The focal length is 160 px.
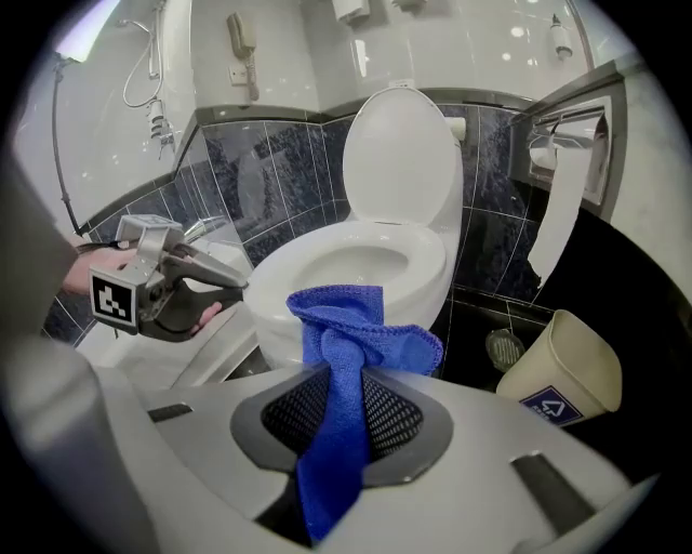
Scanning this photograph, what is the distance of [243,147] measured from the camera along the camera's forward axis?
39.5cm

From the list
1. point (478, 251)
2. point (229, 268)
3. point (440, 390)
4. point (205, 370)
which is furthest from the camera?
point (478, 251)

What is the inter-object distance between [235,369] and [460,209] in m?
1.065

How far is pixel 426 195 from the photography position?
1.327ft

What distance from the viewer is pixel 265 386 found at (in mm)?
65

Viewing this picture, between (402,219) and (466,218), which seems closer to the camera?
(402,219)

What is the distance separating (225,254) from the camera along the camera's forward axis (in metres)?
0.555

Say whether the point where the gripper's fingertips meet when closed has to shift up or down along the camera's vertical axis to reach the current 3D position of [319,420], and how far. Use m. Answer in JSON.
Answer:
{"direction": "down", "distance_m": 0.038}

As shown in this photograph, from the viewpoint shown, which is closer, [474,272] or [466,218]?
[466,218]

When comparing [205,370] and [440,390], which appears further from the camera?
[205,370]

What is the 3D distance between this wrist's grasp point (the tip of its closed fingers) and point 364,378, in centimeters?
2.4

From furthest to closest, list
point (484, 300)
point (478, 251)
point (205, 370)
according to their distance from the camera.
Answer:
1. point (484, 300)
2. point (478, 251)
3. point (205, 370)

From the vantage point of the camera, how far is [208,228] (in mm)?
657

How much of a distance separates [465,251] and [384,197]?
19.18 inches

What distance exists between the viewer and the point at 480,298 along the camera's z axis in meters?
0.698

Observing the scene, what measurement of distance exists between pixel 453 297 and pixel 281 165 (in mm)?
979

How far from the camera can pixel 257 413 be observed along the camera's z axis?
4.6 centimetres

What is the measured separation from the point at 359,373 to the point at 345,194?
35.05 inches

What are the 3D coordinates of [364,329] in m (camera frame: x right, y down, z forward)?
(0.011, 0.030, 0.098)

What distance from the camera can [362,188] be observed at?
0.494m

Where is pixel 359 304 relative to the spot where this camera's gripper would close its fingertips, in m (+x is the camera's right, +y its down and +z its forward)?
(0.015, -0.036, 0.007)

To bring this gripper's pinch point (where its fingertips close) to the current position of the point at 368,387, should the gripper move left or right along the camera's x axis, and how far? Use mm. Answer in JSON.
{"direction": "right", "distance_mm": 19}

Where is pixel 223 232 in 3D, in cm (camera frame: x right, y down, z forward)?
(-49.5, -19.5, 54.7)

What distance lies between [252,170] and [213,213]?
9.18 inches

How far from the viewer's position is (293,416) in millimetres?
66

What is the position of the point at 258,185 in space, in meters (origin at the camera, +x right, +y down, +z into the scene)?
(-0.315, -0.339, 0.492)

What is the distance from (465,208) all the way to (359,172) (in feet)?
1.506
